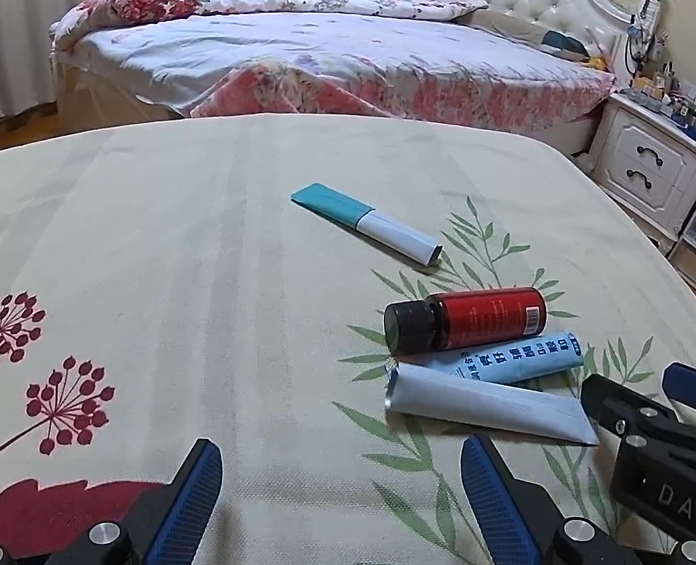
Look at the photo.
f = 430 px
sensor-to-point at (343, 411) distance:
5.9 inches
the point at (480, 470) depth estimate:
3.9 inches
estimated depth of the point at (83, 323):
6.5 inches
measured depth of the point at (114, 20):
36.8 inches
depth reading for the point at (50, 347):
6.0 inches
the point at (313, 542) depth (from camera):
4.4 inches
